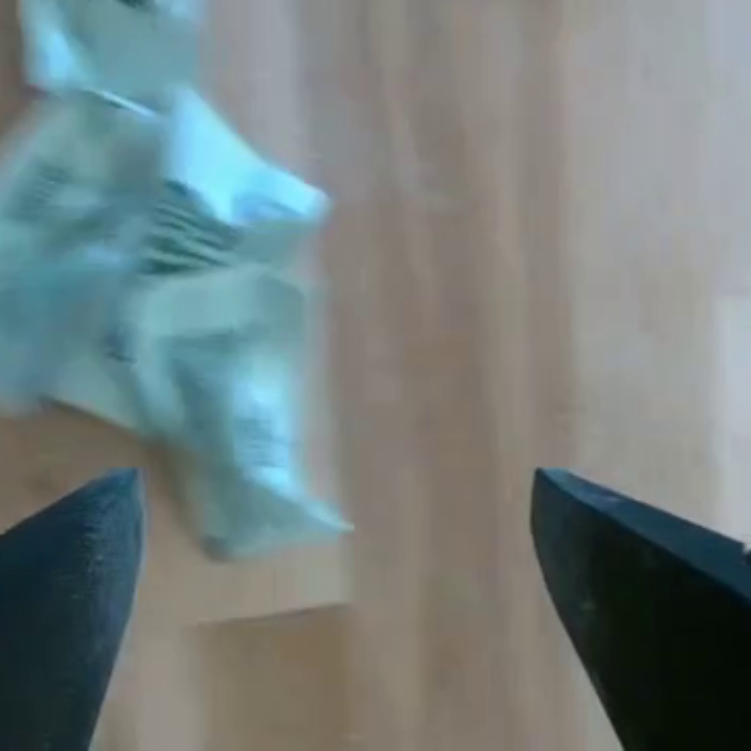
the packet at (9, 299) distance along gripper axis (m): 0.025
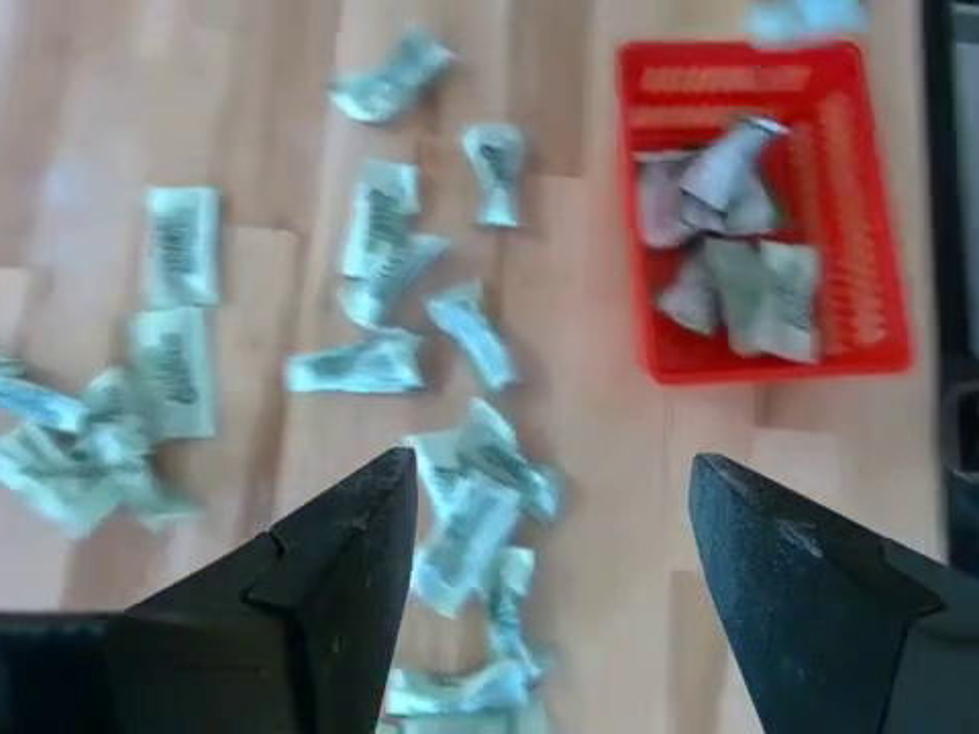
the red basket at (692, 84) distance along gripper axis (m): 0.238
